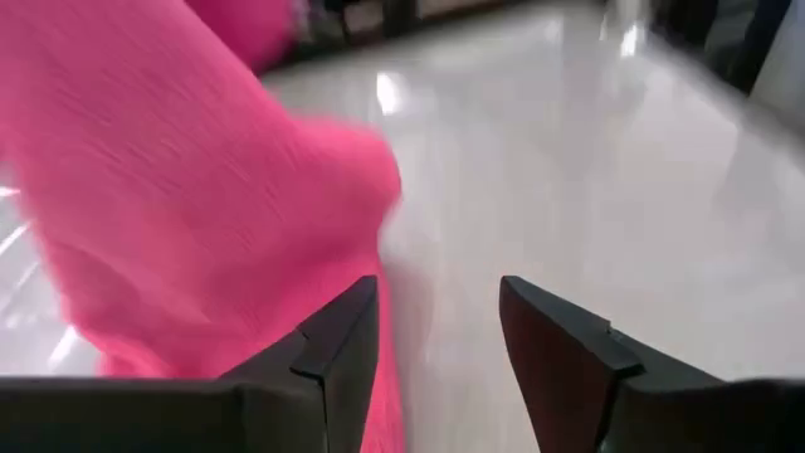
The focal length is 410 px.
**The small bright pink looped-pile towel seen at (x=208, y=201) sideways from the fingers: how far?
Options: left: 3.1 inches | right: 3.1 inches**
left: 3.1 inches

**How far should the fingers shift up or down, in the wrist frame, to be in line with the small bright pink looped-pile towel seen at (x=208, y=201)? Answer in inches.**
up: 0.7 inches

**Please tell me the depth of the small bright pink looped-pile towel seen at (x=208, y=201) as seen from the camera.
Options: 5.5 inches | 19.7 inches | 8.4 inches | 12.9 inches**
5.5 inches

